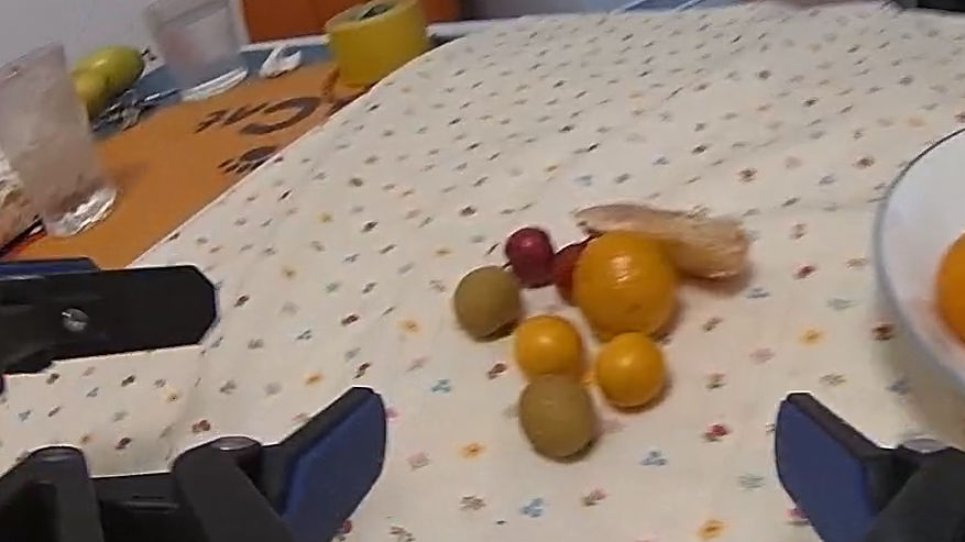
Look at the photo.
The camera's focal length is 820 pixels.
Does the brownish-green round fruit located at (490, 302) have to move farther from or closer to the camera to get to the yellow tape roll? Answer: Farther
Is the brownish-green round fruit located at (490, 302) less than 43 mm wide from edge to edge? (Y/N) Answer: Y
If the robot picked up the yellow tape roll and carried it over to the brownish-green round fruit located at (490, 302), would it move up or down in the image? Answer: Down
